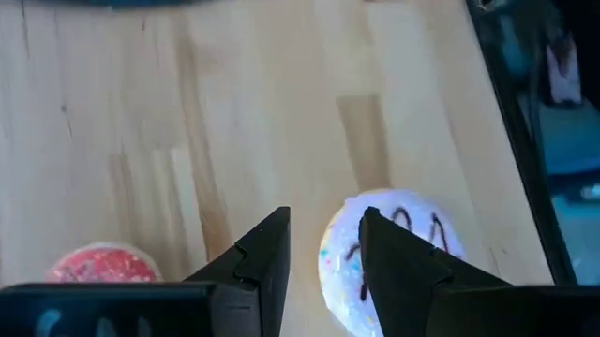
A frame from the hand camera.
Question: Say the depth of the donut at <107, 261>. Report lengths in metres.
Answer: 0.136

Question: What left-right shift would put the TCP in line with the donut at <107, 261> (metres)? Positive means right.
Answer: -0.098

